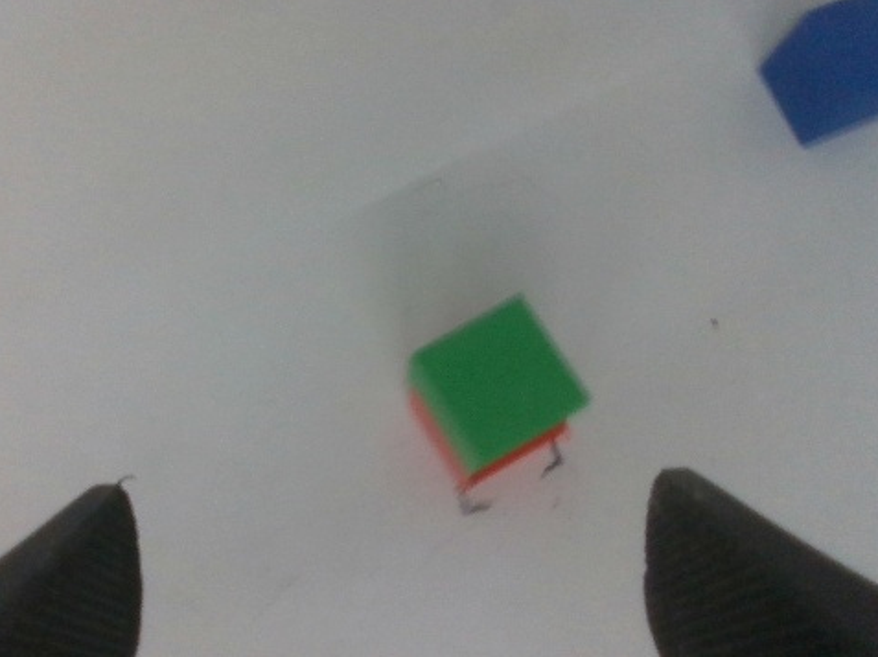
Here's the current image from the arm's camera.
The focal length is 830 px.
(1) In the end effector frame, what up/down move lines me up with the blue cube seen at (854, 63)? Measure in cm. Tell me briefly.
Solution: Moving 4.0 cm up aligns it.
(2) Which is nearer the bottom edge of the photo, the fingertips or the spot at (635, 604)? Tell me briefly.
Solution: The spot at (635, 604) is closer to the bottom edge than the fingertips.
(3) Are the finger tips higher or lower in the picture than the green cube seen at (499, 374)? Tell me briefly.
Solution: In the picture, the finger tips appear lower than the green cube seen at (499, 374).
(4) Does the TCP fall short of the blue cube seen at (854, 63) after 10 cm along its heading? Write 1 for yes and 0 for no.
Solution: 1
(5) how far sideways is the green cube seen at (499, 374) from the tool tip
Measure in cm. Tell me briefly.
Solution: Close to 4.6 cm to the right.
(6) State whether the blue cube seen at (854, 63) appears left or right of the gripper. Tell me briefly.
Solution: The answer is right.
